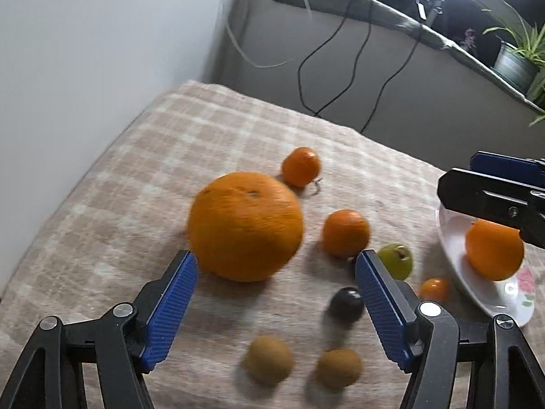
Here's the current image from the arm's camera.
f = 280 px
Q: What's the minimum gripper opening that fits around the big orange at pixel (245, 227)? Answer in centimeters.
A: 7.0 cm wide.
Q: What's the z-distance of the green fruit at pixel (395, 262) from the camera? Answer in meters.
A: 0.197 m.
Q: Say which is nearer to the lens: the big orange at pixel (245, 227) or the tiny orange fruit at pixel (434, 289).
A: The big orange, I think.
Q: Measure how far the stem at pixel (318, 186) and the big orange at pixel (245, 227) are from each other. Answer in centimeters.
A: It's about 14.0 cm.
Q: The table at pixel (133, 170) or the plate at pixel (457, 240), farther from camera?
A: I think the plate.
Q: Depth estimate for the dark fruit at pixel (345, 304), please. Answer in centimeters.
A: Looks like 16.5 cm.
